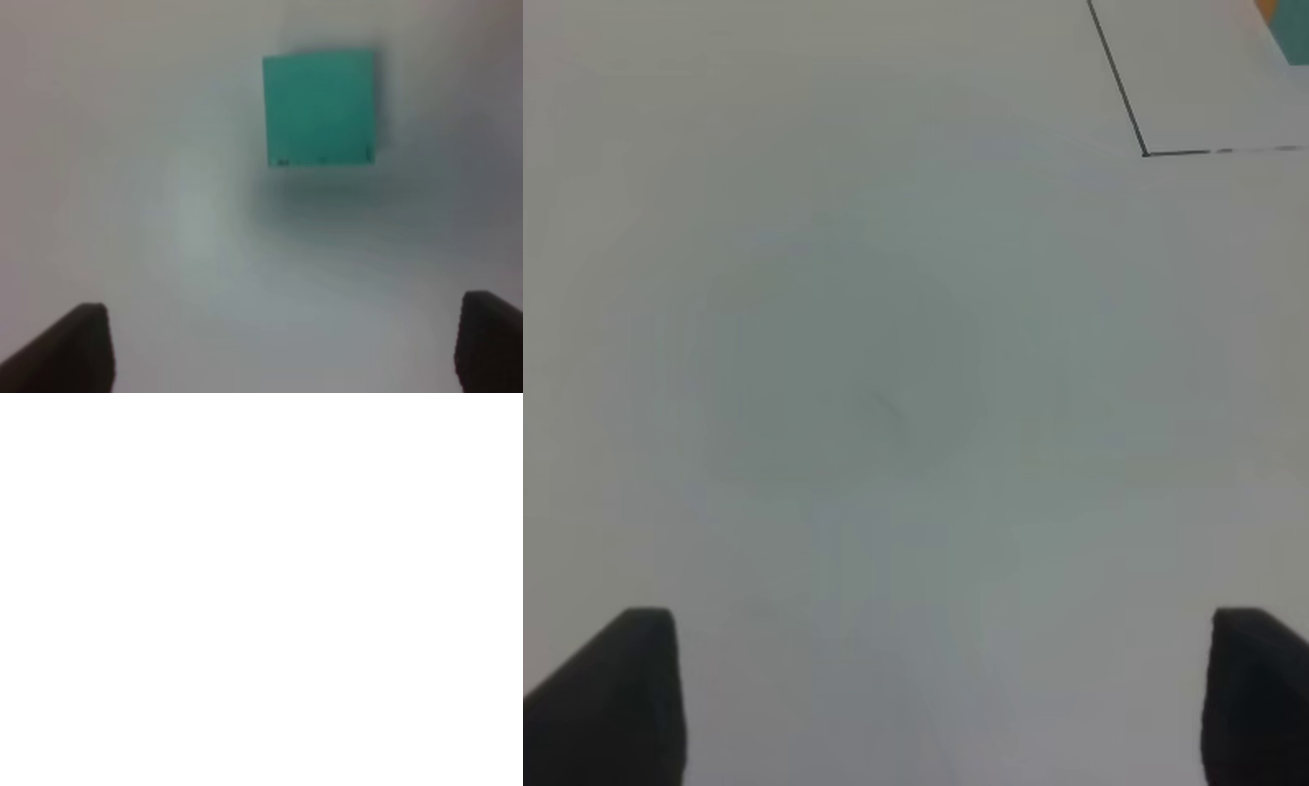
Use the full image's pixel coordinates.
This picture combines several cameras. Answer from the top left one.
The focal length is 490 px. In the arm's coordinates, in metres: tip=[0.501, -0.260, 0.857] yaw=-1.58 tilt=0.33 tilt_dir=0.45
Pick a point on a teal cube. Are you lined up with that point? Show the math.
Teal cube: pixel (320, 108)
Going straight down, the gripper lands at: (305, 244)
Gap right in the image: about 0.008 m
Gap up in the image: about 0.059 m
Image right, in the arm's axes = (cos(yaw), sin(yaw)) = (cos(-1.58), sin(-1.58)) = (-0.009, -1.000)
Image up, in the arm's axes = (-sin(yaw), cos(yaw)) = (1.000, -0.009)
Move = gap right * image right + gap up * image up = 0.008 * (-0.009, -1.000) + 0.059 * (1.000, -0.009) = (0.059, -0.009) m
Goal = tip + move = (0.501, -0.260) + (0.059, -0.009) = (0.560, -0.269) m
Distance to move = sqrt(0.059^2 + (-0.009)^2) = 0.060 m
Lined up (within 0.02 m)? 0.060 >= 0.02, so no
